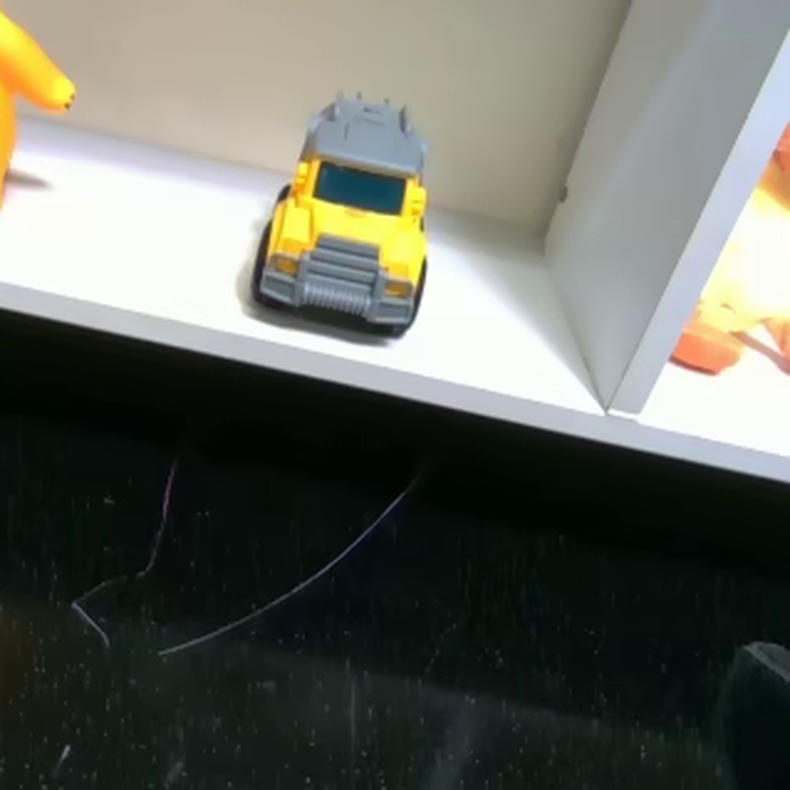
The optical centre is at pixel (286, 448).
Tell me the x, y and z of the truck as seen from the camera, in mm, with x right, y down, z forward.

(18, -63, 270)

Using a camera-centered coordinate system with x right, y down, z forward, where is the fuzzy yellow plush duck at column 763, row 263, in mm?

(200, -77, 335)

